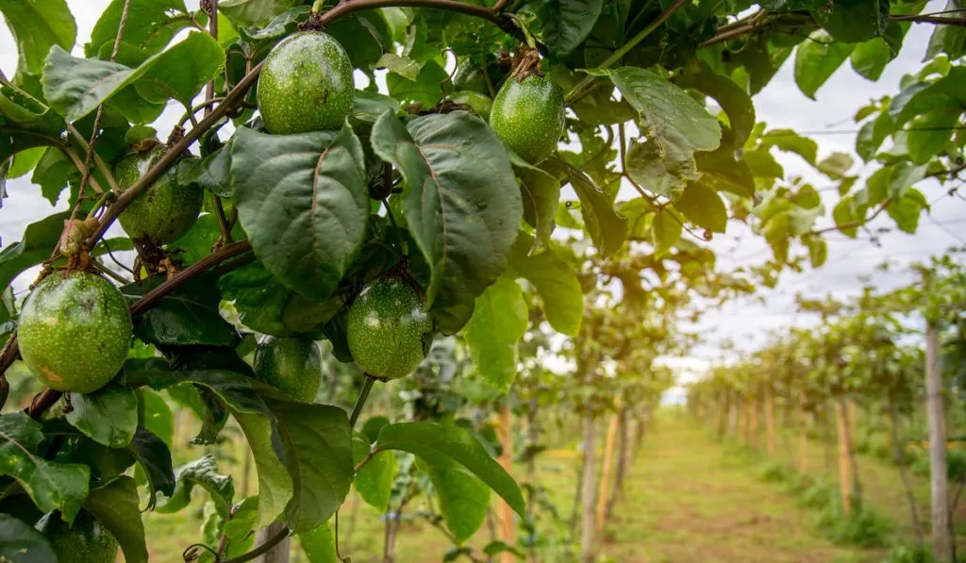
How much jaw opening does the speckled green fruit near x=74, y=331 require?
Around 6.0 cm.
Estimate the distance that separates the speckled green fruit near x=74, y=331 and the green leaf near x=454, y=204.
Around 21.0 cm.
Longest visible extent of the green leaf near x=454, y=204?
Around 10.2 cm.
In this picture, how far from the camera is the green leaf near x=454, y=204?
Around 45.2 cm.
